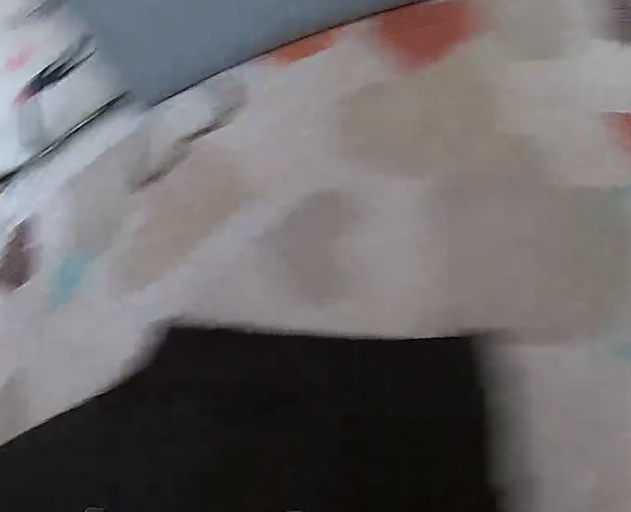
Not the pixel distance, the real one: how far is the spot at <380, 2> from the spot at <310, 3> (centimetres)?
5.4 centimetres
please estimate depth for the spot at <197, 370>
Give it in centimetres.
22.4 centimetres
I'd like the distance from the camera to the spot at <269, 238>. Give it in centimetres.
27.7 centimetres
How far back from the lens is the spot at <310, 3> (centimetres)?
36.2 centimetres
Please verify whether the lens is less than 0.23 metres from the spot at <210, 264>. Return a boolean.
false
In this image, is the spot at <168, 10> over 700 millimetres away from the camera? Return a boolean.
false
